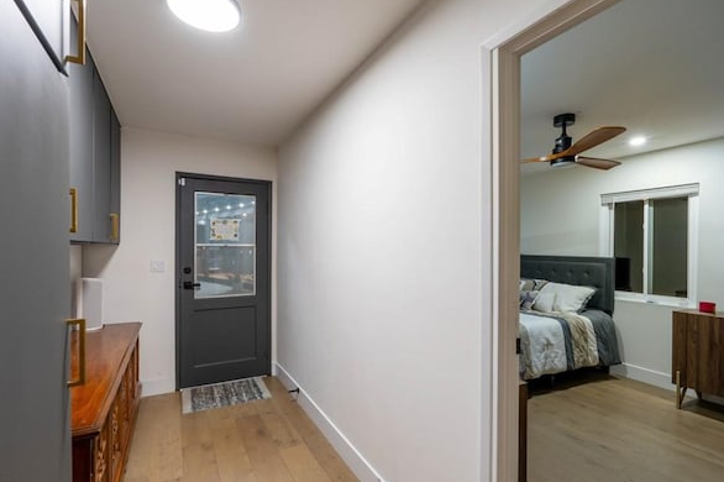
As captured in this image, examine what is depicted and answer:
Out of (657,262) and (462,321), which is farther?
(657,262)

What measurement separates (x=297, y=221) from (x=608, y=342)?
3.60 m

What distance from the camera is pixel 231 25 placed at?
1667mm

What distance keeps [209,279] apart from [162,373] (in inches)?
37.7

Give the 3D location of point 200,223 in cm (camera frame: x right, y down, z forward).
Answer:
(-159, -17, 341)

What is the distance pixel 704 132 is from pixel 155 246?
16.9 ft

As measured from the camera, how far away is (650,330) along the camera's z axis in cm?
378

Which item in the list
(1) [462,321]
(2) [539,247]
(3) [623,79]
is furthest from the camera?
(2) [539,247]

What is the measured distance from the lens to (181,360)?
3285 mm

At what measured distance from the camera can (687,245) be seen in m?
3.61

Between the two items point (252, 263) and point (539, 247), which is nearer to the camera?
point (252, 263)

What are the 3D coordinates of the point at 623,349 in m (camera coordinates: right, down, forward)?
(2.95, 1.23, 3.97)

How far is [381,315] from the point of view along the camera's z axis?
6.21ft

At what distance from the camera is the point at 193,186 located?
11.1ft

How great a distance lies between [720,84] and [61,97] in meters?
3.48

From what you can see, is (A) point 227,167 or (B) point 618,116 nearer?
(B) point 618,116

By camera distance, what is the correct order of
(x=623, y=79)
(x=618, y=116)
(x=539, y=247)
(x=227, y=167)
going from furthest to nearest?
(x=539, y=247), (x=227, y=167), (x=618, y=116), (x=623, y=79)

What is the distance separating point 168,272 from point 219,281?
18.2 inches

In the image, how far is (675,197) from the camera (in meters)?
3.70

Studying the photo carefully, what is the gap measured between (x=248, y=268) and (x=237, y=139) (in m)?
1.32

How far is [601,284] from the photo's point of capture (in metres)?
4.18

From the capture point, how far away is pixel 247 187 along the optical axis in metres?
3.63

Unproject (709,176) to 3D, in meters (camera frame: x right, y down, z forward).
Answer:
(3.32, -0.62, 3.39)
